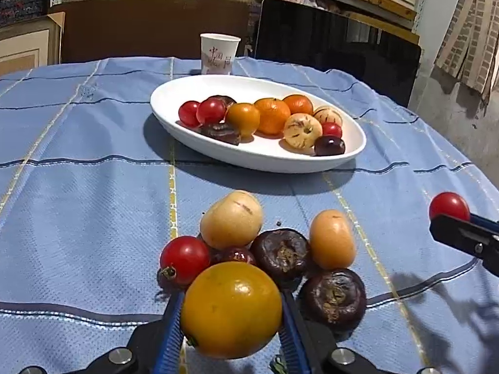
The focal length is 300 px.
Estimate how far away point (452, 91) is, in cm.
121.5
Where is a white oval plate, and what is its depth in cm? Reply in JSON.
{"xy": [265, 155], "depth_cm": 24.1}
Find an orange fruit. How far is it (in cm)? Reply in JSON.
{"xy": [230, 314], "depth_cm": 9.8}
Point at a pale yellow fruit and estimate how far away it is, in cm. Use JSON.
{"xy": [233, 219], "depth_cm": 18.2}
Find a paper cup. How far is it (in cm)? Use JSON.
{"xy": [219, 49], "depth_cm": 46.1}
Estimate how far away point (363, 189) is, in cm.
29.8
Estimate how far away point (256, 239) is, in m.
0.194
